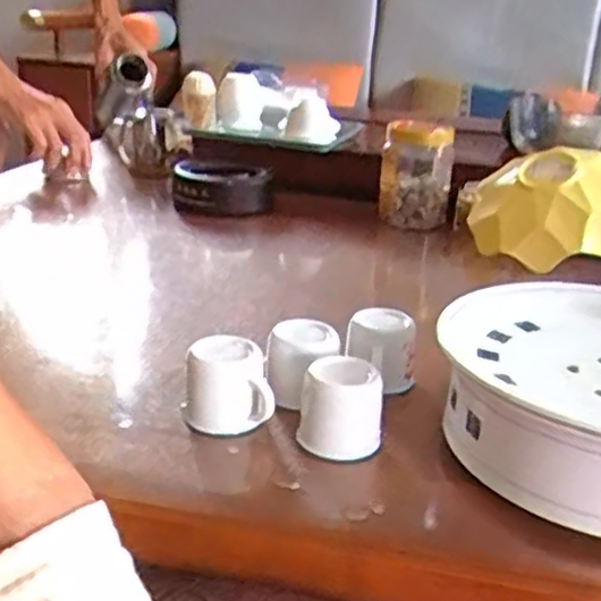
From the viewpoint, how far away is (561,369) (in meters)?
0.493

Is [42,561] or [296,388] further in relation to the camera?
[296,388]

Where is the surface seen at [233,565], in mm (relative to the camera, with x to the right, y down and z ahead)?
(-38, 149, 429)

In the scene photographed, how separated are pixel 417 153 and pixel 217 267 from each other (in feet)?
1.411

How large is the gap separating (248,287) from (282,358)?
0.732 m

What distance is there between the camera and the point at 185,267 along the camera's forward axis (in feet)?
4.167

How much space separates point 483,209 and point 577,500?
0.617 meters

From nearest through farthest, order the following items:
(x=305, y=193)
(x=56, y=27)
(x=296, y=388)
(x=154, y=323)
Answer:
(x=296, y=388) → (x=305, y=193) → (x=154, y=323) → (x=56, y=27)

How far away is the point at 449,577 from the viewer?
1.296 ft

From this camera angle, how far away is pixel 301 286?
1.204 m

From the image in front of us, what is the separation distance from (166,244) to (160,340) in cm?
18.2

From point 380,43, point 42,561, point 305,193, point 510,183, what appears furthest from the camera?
point 380,43

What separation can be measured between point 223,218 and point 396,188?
0.753ft

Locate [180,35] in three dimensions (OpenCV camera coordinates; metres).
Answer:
(-0.389, -0.862, 2.523)

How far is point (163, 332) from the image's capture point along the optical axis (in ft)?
4.400

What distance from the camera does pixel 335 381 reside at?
1.552 feet

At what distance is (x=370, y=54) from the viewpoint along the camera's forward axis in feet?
7.838

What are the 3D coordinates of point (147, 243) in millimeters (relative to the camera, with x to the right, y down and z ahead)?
(-255, -96, 1289)

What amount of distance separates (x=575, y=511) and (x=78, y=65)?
1.984m

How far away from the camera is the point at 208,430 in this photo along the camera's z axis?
50.2 cm

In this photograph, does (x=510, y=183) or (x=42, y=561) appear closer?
(x=42, y=561)

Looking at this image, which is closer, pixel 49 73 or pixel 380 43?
pixel 49 73

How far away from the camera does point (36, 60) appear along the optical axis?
2.104m
